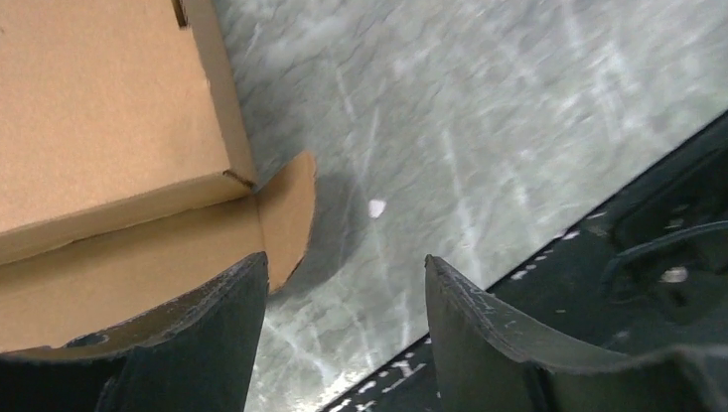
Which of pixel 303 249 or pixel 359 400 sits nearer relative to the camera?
pixel 303 249

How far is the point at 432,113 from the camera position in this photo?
243mm

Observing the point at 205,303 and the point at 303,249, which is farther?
the point at 303,249

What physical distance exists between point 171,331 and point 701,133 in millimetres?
303

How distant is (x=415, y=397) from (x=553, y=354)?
18.6 cm

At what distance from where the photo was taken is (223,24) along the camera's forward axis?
23.7 cm

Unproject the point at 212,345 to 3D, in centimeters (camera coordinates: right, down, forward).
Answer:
(-3.3, 3.1, 9.3)

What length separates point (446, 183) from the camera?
24.1 centimetres

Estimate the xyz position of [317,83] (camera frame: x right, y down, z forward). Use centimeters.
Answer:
(-2.6, -6.8, 23.9)

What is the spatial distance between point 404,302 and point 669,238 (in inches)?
5.99

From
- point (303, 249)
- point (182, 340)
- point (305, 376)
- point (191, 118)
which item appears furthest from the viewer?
point (305, 376)

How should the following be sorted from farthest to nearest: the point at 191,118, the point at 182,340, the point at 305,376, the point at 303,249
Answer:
the point at 305,376, the point at 303,249, the point at 191,118, the point at 182,340

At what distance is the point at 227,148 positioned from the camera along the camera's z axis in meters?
0.174

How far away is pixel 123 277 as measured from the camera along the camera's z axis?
224 millimetres

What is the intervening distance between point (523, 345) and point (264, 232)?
0.557ft

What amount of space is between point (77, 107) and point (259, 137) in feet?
0.288

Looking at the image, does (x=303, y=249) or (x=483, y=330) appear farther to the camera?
(x=303, y=249)

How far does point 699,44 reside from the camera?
0.848 feet

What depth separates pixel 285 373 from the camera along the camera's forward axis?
0.749ft

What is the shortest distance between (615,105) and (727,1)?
10.0cm

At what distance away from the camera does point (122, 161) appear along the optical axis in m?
0.166

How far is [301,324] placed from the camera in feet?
0.757

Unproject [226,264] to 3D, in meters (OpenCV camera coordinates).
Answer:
(-0.073, 0.031, 0.226)
